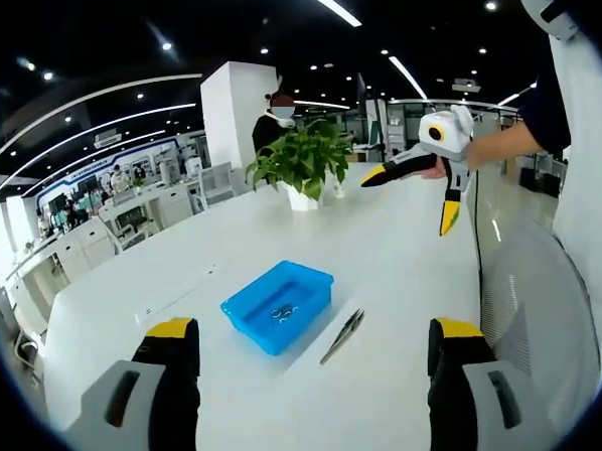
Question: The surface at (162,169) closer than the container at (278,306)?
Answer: no

